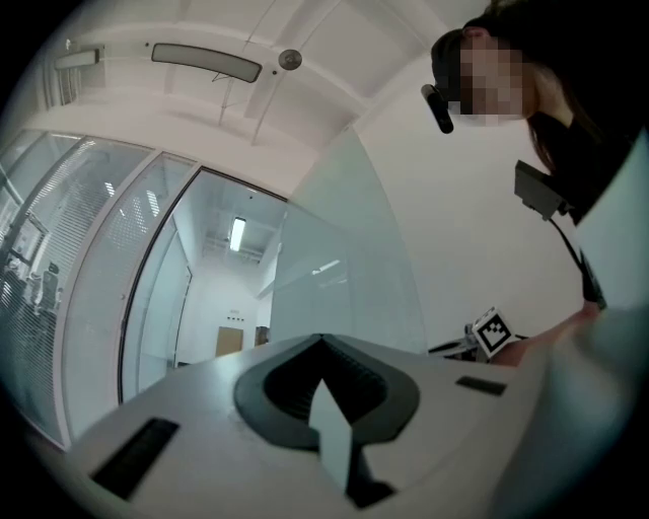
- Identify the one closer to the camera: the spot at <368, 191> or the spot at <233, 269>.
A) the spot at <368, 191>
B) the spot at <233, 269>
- A)
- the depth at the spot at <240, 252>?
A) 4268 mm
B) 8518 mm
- A)
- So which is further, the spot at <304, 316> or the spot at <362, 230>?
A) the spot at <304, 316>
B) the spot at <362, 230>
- A)
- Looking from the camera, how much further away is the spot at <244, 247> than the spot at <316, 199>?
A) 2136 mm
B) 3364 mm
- B)
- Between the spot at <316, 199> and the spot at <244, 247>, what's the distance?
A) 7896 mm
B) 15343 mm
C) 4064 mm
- C)
